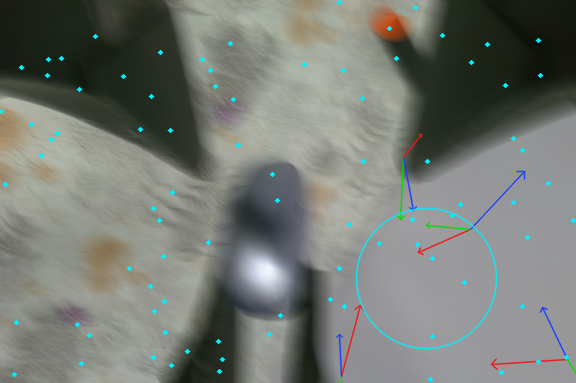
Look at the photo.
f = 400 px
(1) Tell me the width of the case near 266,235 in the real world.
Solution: 2.9 centimetres
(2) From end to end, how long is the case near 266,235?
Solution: 5.7 centimetres
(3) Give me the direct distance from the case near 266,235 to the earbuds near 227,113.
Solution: 34.5 centimetres
